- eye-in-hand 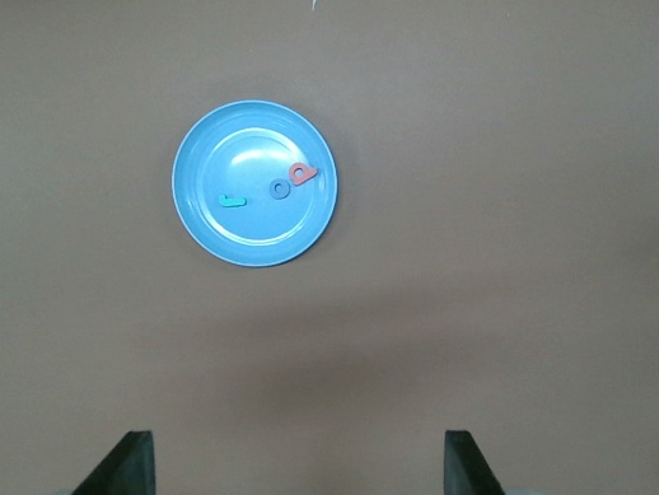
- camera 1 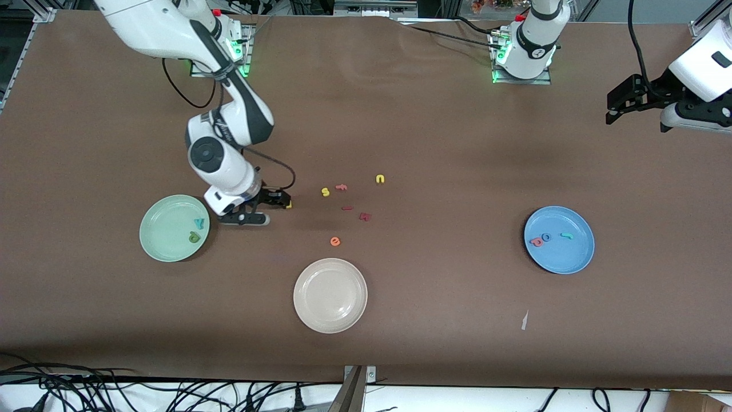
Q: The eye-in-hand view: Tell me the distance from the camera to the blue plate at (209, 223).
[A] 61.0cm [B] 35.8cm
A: [A] 61.0cm
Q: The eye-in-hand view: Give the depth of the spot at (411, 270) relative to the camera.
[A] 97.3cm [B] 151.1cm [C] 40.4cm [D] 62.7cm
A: [D] 62.7cm
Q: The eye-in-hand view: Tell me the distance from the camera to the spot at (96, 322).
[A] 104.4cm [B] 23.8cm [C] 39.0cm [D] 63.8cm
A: [D] 63.8cm
